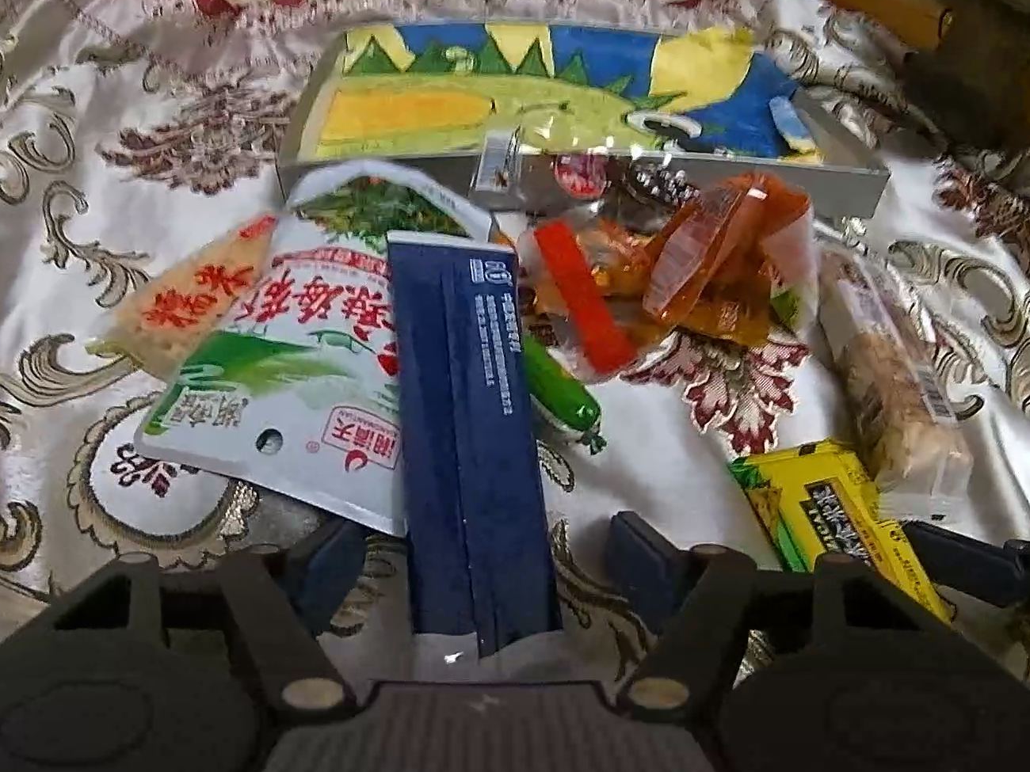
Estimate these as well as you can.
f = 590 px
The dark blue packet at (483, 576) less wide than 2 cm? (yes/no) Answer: no
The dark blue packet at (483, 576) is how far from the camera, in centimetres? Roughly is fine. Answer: 13 cm
